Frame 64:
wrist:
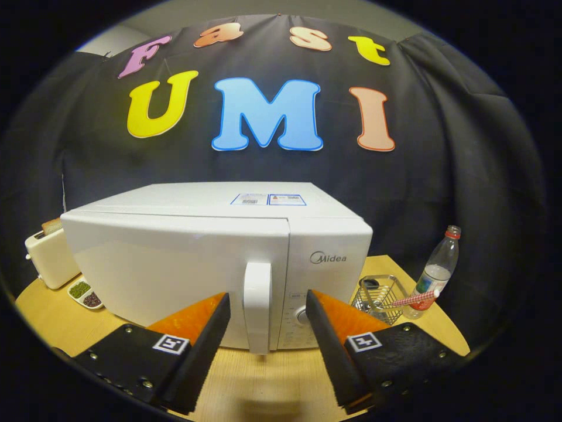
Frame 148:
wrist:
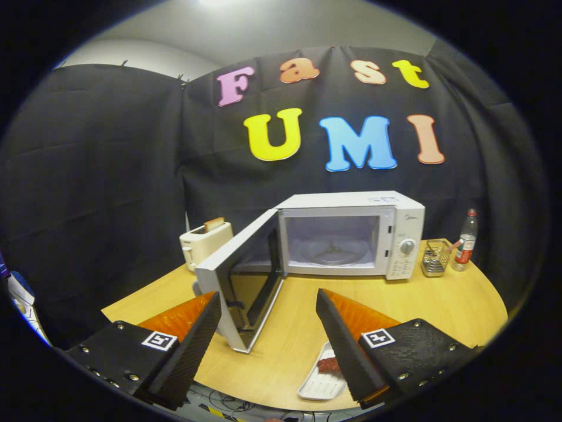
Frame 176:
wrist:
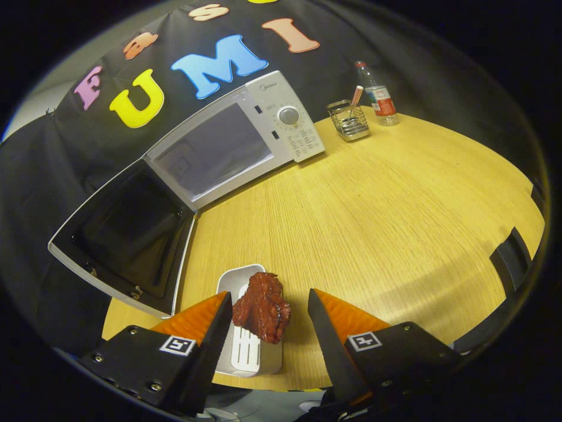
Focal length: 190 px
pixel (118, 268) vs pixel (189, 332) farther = pixel (118, 268)
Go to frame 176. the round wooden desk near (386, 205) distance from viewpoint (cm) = 21.9
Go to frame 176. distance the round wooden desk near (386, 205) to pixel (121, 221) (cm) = 37.7
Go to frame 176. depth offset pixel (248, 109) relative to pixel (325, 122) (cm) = -26.2
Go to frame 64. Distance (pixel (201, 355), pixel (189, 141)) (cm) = 62.7
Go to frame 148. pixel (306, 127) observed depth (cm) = 83.0
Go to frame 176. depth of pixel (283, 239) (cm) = 26.5
